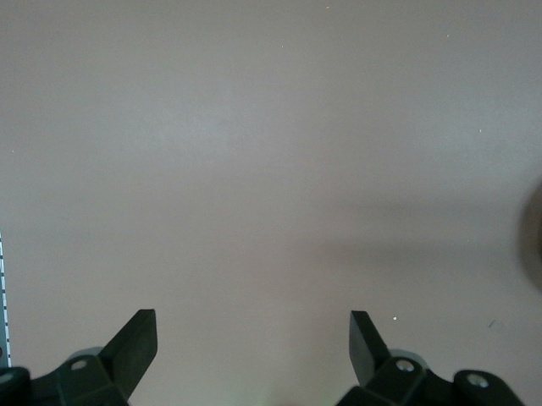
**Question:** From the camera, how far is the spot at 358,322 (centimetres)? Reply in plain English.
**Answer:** Measured from the camera, the spot at 358,322 is 13.9 centimetres away.

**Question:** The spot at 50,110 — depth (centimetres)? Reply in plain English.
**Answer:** Relative to the camera, the spot at 50,110 sits at a depth of 66.0 centimetres.

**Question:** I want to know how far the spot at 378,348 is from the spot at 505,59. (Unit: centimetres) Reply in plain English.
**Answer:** A string stretched from the spot at 378,348 to the spot at 505,59 would measure 67.1 centimetres.

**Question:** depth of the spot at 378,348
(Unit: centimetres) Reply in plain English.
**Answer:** The depth of the spot at 378,348 is 11.7 centimetres.

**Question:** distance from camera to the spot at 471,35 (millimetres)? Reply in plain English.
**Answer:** In this image, the depth of the spot at 471,35 is roughly 577 millimetres.

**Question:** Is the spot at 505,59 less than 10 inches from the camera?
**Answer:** no

